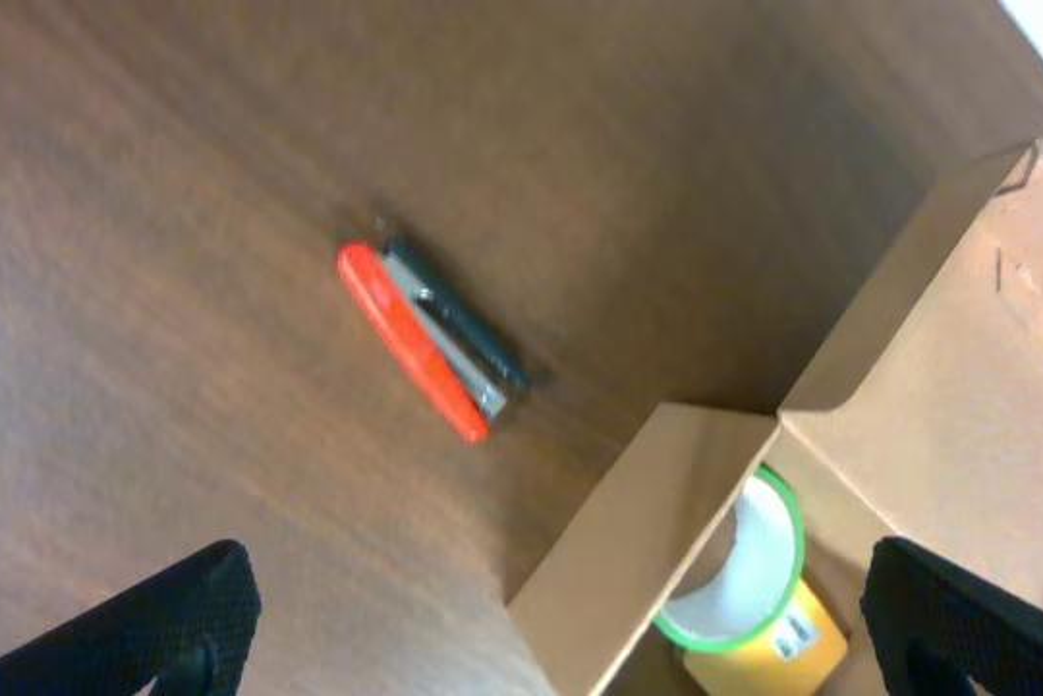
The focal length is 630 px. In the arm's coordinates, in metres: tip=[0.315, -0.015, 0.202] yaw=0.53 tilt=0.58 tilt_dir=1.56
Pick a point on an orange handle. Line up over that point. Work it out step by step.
Orange handle: pixel (364, 273)
Where the gripper would land: (423, 432)
Offset right in the image ≈ -0.028 m
Offset up in the image ≈ 0.071 m
Image right, in the arm's axes = (cos(yaw), sin(yaw)) = (cos(0.53), sin(0.53)) = (0.863, 0.506)
Image up, in the arm's axes = (-sin(yaw), cos(yaw)) = (-0.506, 0.863)
Move = offset right × image right + offset up × image up = -0.028 × (0.863, 0.506) + 0.071 × (-0.506, 0.863) = (-0.060, 0.047) m
Target = tip + move = (0.315, -0.015) + (-0.060, 0.047) = (0.255, 0.032) m
Distance to move = √((-0.060)² + 0.047²) = 0.076 m
Lined up before the move (within 0.02 m)? 0.076 ≥ 0.02, so no
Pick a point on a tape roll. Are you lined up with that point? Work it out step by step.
Tape roll: pixel (711, 619)
Where the gripper would land: (423, 432)
Offset right in the image ≈ 0.139 m
Offset up in the image ≈ -0.093 m
Image right, in the arm's axes = (cos(yaw), sin(yaw)) = (cos(0.53), sin(0.53)) = (0.863, 0.506)
Image up, in the arm's axes = (-sin(yaw), cos(yaw)) = (-0.506, 0.863)
Move = offset right × image right + offset up × image up = 0.139 × (0.863, 0.506) + (-0.093) × (-0.506, 0.863) = (0.167, -0.010) m
Target = tip + move = (0.315, -0.015) + (0.167, -0.010) = (0.482, -0.025) m
Distance to move = √(0.167² + (-0.010)²) = 0.167 m
Lined up (within 0.02 m)? 0.167 ≥ 0.02, so no
